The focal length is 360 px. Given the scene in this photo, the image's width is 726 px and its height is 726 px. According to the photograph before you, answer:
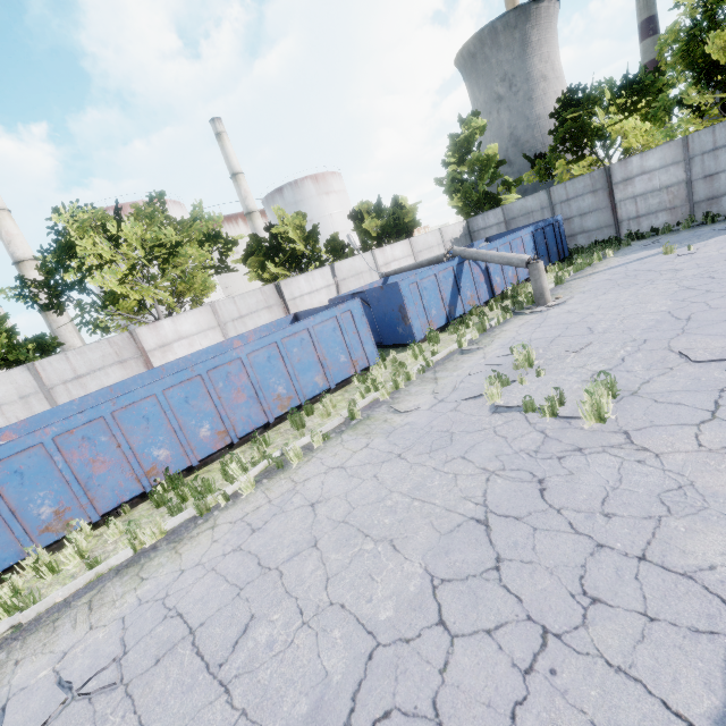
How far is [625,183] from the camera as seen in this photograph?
697 inches

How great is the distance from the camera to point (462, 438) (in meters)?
5.96

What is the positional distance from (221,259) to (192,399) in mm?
12523

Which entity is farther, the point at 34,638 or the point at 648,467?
the point at 34,638

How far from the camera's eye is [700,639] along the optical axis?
251 cm

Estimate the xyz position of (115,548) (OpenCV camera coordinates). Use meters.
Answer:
(-4.34, 3.25, 6.36)

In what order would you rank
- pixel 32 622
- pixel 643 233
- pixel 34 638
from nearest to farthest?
pixel 34 638
pixel 32 622
pixel 643 233

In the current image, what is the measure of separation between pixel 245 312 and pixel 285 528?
40.3 ft

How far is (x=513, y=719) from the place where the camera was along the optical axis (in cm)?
244

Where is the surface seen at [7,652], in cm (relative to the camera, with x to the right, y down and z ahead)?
(-465, 379, 475)

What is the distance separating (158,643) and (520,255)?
41.5ft

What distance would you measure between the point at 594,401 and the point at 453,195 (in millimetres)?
23695

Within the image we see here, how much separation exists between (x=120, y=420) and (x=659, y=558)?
867cm

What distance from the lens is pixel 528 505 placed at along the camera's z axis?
4.16 m

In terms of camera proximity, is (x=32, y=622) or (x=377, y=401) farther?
(x=377, y=401)

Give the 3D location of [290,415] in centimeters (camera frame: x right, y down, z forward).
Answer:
(-178, 130, 897)

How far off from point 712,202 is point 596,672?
21.1 m

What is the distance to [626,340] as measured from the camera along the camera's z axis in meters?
7.36

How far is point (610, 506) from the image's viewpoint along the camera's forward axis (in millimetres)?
3771

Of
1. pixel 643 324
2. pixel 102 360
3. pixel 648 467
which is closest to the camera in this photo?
pixel 648 467

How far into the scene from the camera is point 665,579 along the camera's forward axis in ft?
9.66

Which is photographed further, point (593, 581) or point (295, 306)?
point (295, 306)

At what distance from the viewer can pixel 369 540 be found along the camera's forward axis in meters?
4.47
